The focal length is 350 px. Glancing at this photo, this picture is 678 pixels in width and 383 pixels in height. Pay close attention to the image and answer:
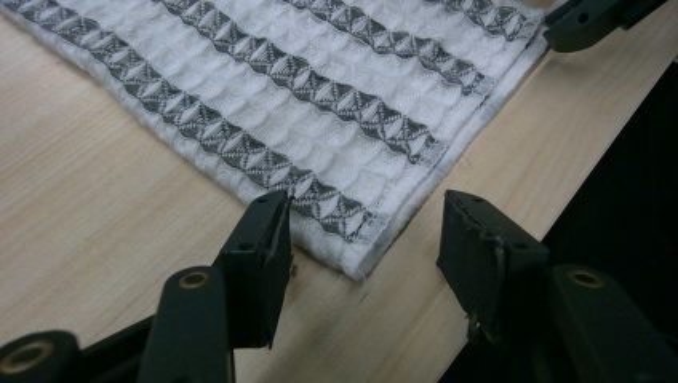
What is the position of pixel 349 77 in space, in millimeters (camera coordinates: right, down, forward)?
(4, -42, 127)

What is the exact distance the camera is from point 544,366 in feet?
0.203

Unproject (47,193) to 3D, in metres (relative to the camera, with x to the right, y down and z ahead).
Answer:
(-0.097, 0.001, 0.115)

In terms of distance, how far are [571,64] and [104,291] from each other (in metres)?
0.178

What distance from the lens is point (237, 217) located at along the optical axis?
0.361ft

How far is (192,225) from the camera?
10.9cm

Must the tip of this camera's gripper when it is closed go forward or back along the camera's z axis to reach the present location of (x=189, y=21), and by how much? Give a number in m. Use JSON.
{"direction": "forward", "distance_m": 0.028}

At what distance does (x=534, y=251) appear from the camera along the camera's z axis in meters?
0.062

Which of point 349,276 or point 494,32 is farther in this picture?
point 494,32

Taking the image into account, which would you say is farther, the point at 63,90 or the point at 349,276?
the point at 63,90

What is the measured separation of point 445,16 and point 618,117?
0.073 metres

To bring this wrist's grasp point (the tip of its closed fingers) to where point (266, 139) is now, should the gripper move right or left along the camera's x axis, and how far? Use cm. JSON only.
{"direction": "left", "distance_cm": 3.5}

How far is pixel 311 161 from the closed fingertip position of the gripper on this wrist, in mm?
25

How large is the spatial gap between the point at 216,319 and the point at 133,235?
0.230 ft

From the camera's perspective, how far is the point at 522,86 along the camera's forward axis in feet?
0.415

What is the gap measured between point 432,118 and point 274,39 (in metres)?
0.068

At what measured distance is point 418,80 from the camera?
126 mm

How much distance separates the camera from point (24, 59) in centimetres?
13.8

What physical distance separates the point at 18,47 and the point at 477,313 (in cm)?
19.3

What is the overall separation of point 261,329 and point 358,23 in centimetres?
11.8

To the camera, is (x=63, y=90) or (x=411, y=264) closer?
(x=411, y=264)

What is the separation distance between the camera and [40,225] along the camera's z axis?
11.0 centimetres

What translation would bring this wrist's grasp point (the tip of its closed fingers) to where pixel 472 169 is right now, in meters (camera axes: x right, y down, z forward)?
(0.034, -0.014, 0.002)

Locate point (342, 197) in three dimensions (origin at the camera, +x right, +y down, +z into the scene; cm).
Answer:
(0.2, 0.2, 10.9)

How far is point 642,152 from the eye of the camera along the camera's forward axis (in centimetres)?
12.4
